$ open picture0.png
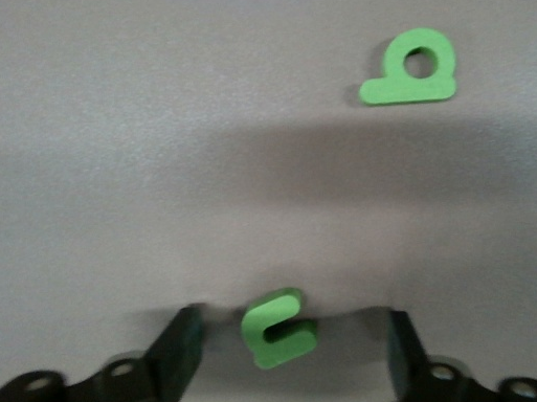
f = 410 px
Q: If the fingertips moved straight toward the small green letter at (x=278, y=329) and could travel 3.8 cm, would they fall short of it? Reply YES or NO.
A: NO
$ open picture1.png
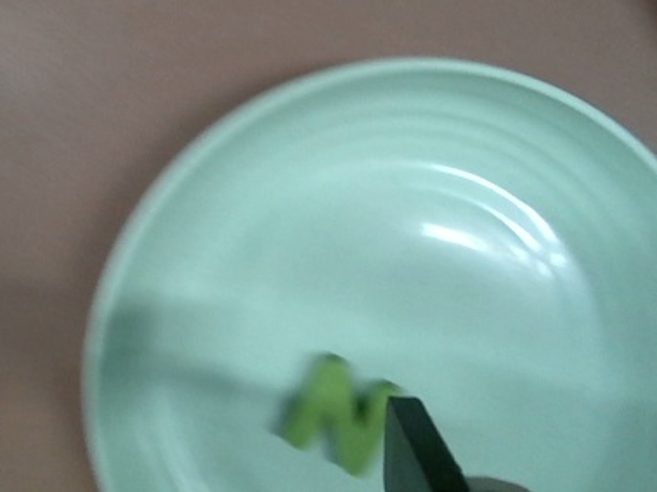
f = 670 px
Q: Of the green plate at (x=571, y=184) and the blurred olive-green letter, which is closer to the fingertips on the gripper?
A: blurred olive-green letter
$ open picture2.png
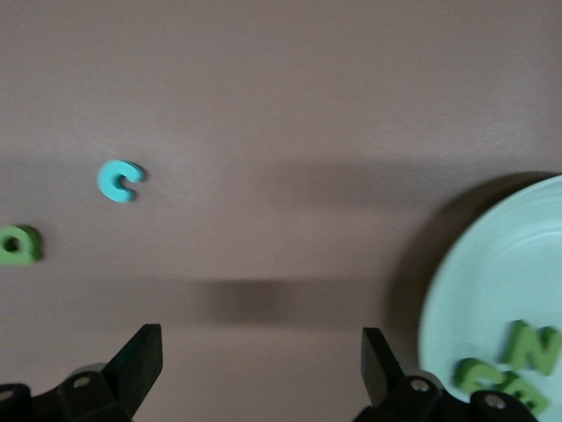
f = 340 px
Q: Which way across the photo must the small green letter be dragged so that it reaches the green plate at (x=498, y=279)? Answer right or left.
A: right
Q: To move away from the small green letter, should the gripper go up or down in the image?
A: down
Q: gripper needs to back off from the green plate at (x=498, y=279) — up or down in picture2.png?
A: down
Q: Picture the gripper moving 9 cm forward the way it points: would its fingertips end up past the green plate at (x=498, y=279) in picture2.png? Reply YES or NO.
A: YES
